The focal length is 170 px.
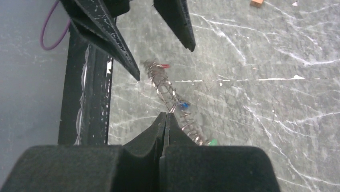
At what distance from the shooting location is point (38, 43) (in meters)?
0.455

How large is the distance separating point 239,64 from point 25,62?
0.538 m

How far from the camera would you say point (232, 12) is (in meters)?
0.415

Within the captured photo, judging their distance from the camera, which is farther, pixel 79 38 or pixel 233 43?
pixel 79 38

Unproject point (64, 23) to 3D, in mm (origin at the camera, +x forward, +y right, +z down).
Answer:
(457, -289, -191)

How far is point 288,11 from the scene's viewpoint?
400mm

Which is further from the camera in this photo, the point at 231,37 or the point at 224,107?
the point at 231,37

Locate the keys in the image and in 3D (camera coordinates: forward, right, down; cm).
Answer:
[184, 106], at (38.7, 2.5, 2.4)

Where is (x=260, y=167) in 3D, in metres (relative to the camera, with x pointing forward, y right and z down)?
(0.031, 0.015, 0.013)

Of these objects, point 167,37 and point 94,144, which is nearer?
point 94,144

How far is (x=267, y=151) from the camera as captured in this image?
0.351m

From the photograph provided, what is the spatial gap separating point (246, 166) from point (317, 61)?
0.461 m

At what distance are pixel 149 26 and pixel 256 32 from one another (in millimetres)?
255

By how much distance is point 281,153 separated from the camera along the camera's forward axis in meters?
0.348

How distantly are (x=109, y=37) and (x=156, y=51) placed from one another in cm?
28.7

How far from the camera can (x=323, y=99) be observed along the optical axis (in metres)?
0.357

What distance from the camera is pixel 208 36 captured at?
410 mm

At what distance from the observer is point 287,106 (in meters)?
0.363
